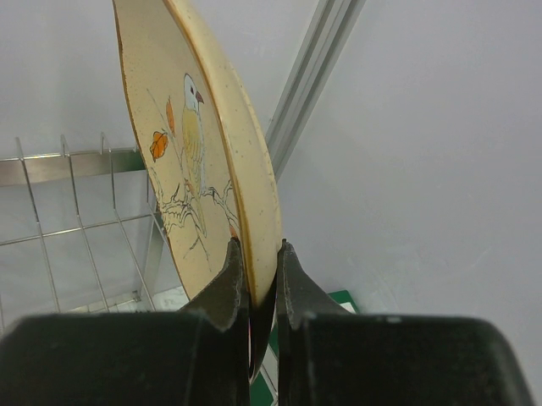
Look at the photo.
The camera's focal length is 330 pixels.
How far back from the lens is the bird plate seen at x=199, y=144, in cm? Use a full sentence.
The bird plate seen at x=199, y=144 sits 17.1 cm from the camera.
Work out which of the spot at pixel x=37, y=159 and the spot at pixel x=325, y=49 is closer to the camera. Use a full sentence.
Depth-wise, of the spot at pixel x=37, y=159 and the spot at pixel x=325, y=49, the nearer is the spot at pixel x=37, y=159.
Range to the spot at pixel x=418, y=353, in cm? Use a full sentence.
The spot at pixel x=418, y=353 lies at roughly 3.1 cm from the camera.
So how far away from us is the spot at pixel x=20, y=179 in this picture, in cm? Use a full sentence.
The depth at the spot at pixel x=20, y=179 is 28.5 cm.
If you measured straight from the bird plate seen at x=199, y=144 to the spot at pixel x=37, y=159 with a ruler, what would you get, in cm? Use a full sentence.
A straight line from the bird plate seen at x=199, y=144 to the spot at pixel x=37, y=159 would be 19.4 cm long.
What is the depth value of the spot at pixel x=285, y=316, in cm? Use a full sentence.
The range from the camera to the spot at pixel x=285, y=316 is 7.0 cm.
Is the spot at pixel x=163, y=203 nearer to the camera than the spot at pixel x=115, y=89, or the other way round? Use a full sentence.
Out of the spot at pixel x=115, y=89 and the spot at pixel x=163, y=203, closest to the camera is the spot at pixel x=163, y=203.
